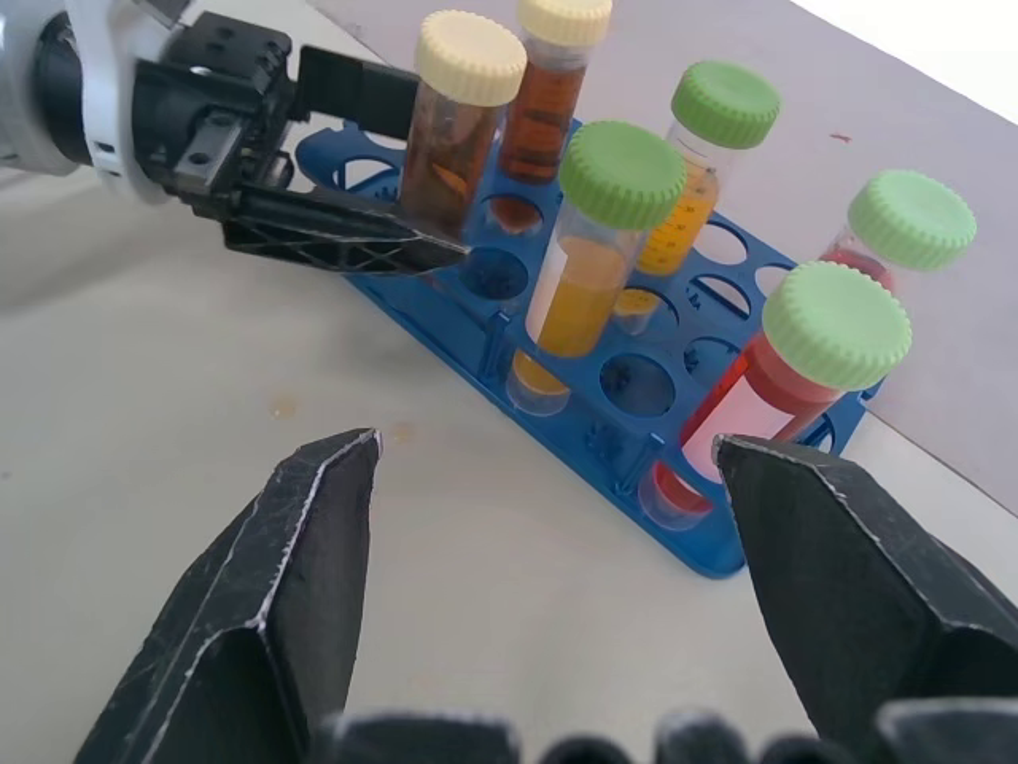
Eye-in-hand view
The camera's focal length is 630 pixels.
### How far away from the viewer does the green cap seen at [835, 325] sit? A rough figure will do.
16 cm.

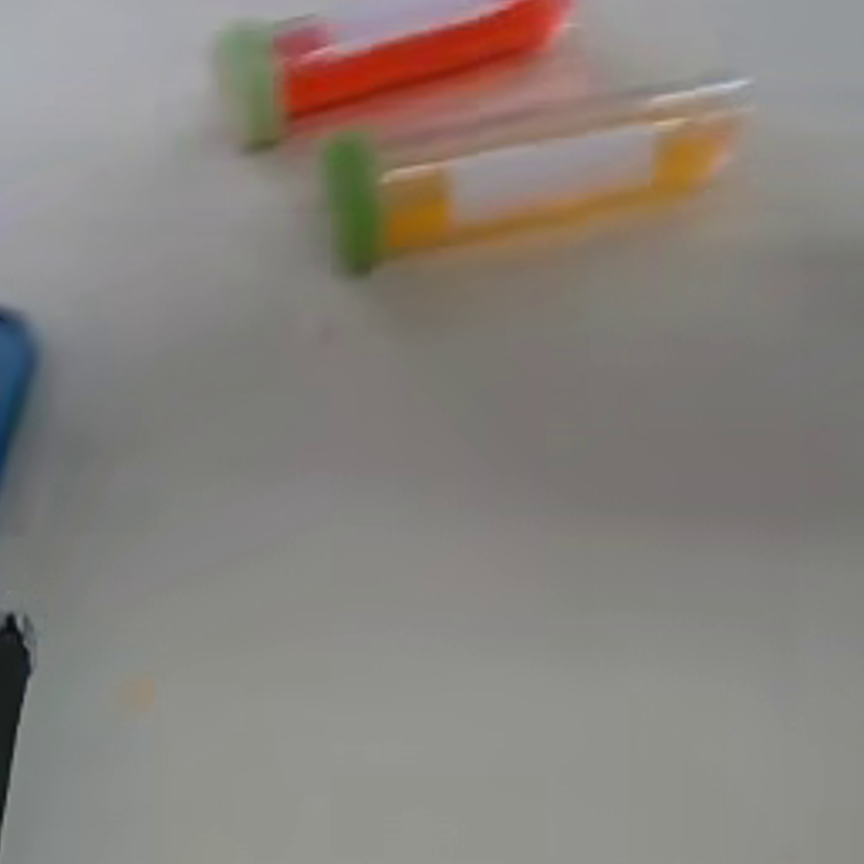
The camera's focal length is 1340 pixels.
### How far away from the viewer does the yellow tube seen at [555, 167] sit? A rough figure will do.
35 cm.

